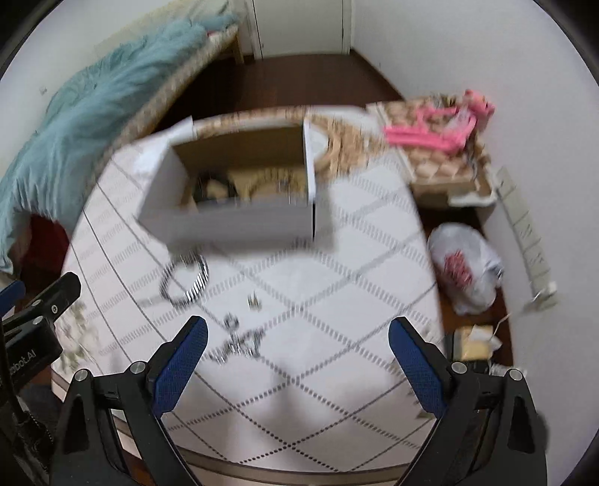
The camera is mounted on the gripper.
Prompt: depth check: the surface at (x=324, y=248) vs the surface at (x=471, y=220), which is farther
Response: the surface at (x=471, y=220)

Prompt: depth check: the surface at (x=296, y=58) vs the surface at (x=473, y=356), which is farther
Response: the surface at (x=296, y=58)

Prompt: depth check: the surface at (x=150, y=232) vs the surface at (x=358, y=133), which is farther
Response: the surface at (x=358, y=133)

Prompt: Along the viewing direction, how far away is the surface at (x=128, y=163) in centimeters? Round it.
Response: 34 cm

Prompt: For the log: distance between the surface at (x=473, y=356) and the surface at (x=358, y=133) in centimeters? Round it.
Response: 64 cm

